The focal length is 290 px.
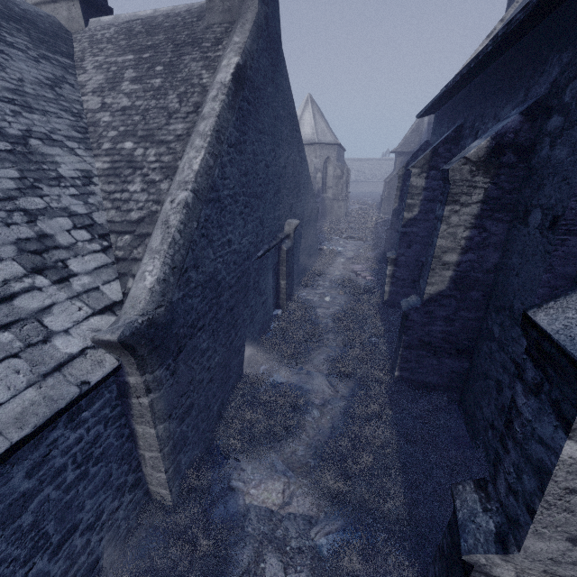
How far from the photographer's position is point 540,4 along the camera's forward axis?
4008 millimetres

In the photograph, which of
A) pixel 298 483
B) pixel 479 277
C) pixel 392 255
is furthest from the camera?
pixel 392 255

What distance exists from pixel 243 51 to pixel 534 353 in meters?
7.15

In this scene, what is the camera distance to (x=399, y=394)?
620 centimetres

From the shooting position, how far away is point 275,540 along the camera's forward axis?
13.4 feet

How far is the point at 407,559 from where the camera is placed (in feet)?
12.0

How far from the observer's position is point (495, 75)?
6.27 meters

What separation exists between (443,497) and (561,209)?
175 inches

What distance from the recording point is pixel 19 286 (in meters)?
3.15

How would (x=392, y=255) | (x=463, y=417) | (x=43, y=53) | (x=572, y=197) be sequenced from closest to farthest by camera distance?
(x=572, y=197) < (x=463, y=417) < (x=43, y=53) < (x=392, y=255)

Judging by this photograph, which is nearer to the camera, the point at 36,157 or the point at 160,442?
the point at 160,442

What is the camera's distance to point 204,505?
14.5 ft

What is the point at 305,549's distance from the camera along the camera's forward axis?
3.99m

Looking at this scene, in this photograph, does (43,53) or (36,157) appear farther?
(43,53)

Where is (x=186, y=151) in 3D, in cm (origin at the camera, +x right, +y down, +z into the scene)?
(-173, -232, 487)

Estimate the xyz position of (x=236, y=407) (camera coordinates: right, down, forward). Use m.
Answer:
(-1.06, 2.45, 5.91)

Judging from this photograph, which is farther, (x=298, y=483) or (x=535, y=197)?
(x=298, y=483)

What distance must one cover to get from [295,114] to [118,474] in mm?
10913

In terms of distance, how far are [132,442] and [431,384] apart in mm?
5976

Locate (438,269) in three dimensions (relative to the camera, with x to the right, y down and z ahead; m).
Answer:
(2.92, -0.38, 5.62)

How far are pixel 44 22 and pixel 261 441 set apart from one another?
11833 mm

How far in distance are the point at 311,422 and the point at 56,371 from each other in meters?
4.66

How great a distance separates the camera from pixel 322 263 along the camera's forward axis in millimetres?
16109
